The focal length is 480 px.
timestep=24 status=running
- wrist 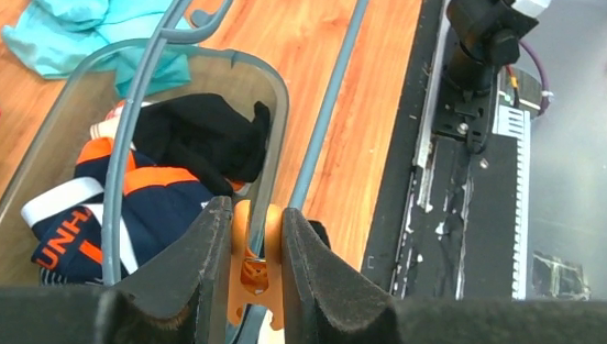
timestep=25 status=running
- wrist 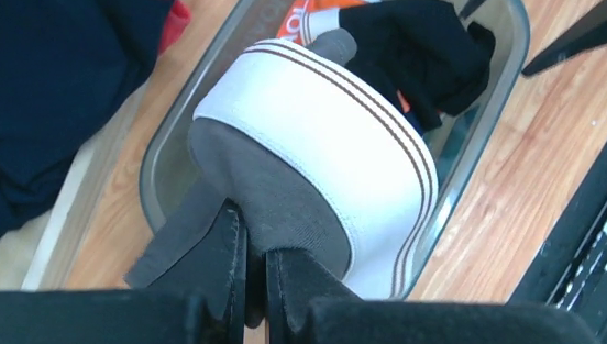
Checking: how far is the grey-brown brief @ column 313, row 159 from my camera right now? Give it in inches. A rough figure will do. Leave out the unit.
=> 4
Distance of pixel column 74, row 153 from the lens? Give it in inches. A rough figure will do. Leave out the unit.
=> 17
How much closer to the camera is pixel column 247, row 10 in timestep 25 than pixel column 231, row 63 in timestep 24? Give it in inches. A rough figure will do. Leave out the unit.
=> 4
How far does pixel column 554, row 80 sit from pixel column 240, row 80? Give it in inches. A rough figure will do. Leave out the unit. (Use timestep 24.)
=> 17
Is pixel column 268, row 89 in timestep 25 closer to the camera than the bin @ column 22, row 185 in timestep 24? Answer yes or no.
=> Yes.
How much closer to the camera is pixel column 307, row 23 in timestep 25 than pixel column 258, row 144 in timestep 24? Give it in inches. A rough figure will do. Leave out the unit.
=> 3
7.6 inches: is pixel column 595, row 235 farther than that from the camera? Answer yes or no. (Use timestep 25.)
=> Yes.
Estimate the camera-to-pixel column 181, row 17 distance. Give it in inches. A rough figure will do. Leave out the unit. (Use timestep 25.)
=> 17
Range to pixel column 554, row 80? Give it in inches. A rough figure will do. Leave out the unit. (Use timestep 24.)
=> 26
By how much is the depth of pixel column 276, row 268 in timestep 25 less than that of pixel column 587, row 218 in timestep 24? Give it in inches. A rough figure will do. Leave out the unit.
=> 19
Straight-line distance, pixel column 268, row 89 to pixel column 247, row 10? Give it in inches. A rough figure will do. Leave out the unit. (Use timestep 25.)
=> 14
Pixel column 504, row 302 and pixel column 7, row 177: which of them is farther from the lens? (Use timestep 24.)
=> pixel column 7, row 177
